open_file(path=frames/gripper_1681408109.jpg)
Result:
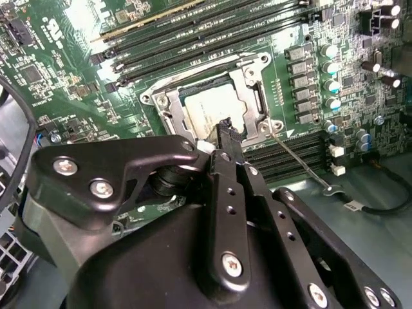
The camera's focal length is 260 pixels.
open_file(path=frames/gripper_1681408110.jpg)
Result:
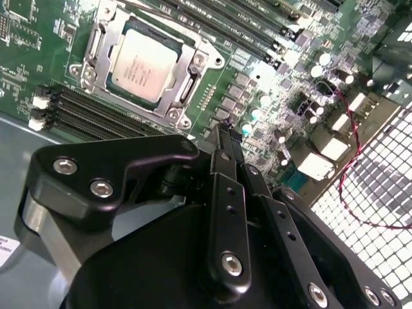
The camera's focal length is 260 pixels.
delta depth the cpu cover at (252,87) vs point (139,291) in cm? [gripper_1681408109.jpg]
14.1 cm.

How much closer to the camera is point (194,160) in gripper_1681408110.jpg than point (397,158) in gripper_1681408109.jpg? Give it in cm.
11.7 cm.

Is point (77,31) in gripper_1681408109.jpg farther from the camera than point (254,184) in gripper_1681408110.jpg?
Yes.

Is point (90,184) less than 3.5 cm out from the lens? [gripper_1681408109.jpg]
No.

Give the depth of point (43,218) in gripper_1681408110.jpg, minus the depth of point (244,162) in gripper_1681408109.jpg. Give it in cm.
-6.6 cm.

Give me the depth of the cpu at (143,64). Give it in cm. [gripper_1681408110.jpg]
18.3 cm.

